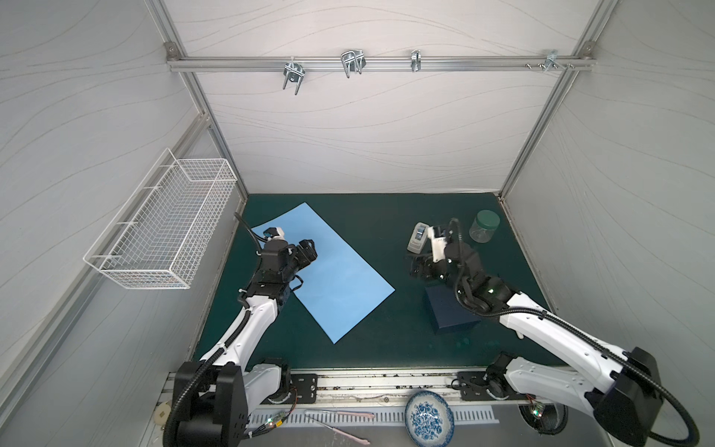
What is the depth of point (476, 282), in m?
0.591
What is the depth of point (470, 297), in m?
0.576
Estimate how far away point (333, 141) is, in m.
1.069
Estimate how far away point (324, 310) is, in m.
0.895
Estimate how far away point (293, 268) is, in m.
0.733
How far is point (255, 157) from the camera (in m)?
1.125
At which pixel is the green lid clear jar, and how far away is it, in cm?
(482, 229), 102.8 cm
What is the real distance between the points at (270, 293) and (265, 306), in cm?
3.8
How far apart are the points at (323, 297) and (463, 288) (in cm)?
47.7
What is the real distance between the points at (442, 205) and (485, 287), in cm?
68.1
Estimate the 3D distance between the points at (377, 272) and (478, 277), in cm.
45.9
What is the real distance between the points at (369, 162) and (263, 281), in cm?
68.6
